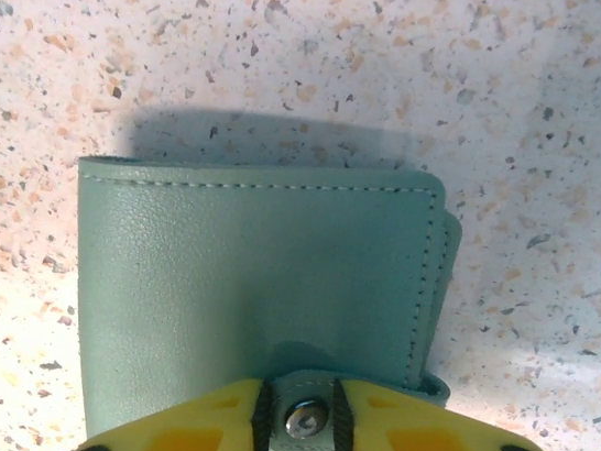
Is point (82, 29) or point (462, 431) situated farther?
point (82, 29)

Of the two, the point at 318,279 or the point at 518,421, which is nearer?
the point at 318,279

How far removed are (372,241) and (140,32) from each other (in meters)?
0.064

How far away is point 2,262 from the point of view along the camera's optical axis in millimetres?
103

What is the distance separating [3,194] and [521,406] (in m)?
0.137

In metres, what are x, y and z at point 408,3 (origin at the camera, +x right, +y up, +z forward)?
(0.021, 0.044, 0.087)

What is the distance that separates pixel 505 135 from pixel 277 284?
58 millimetres

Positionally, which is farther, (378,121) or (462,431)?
(378,121)

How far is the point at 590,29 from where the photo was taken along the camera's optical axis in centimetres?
8.7

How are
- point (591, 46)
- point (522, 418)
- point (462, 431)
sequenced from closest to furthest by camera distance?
1. point (462, 431)
2. point (591, 46)
3. point (522, 418)

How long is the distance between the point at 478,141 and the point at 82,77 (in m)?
0.086

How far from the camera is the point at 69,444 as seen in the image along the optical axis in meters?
0.116

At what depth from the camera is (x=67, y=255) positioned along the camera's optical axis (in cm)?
10.2

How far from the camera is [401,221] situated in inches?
3.32

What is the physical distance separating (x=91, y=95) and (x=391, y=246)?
7.1cm

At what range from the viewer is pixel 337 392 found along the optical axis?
0.282 feet

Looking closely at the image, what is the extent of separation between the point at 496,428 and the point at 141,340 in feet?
0.224

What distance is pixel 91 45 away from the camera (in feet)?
0.296

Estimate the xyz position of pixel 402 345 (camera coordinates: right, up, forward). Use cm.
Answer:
(2.2, -2.6, 9.1)

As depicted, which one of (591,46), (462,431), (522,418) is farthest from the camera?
(522,418)

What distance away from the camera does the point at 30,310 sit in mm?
106

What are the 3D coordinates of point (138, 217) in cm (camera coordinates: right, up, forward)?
(-3.1, 0.2, 8.2)

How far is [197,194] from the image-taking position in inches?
3.18
